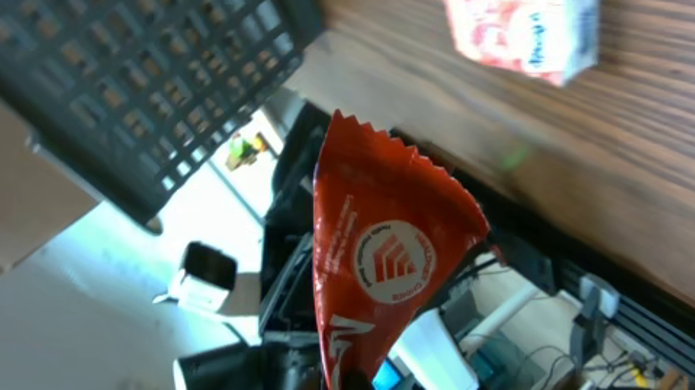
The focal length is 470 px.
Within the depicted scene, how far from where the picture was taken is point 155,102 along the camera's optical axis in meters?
0.416

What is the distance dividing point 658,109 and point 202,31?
0.350 meters

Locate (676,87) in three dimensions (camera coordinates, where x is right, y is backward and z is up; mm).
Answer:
(146, -214, 48)

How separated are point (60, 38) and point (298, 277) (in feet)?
0.837

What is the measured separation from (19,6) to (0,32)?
0.022 metres

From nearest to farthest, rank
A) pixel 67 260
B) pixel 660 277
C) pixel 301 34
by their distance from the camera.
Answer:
1. pixel 660 277
2. pixel 301 34
3. pixel 67 260

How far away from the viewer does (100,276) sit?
2723 millimetres

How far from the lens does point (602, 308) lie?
351 mm

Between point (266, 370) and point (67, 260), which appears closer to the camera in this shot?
point (266, 370)

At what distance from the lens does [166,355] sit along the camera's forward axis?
301.3 cm

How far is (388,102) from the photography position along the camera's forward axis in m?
0.509

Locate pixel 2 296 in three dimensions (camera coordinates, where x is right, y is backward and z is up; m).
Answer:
(-1.885, -2.469, -0.553)

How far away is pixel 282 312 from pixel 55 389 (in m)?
3.159

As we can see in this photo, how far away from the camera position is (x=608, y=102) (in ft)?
0.832

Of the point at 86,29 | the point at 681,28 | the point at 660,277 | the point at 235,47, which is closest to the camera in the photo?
the point at 681,28

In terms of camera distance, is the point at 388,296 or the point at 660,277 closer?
the point at 388,296

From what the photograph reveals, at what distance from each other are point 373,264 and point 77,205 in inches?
34.25

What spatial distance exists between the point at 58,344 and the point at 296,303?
301.0 cm

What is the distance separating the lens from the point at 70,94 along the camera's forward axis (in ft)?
1.200

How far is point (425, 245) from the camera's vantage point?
0.304 ft

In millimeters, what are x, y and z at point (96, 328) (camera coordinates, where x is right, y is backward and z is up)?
(-1529, -2771, -812)

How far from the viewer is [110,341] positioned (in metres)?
2.831

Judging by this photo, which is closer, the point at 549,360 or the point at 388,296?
the point at 388,296
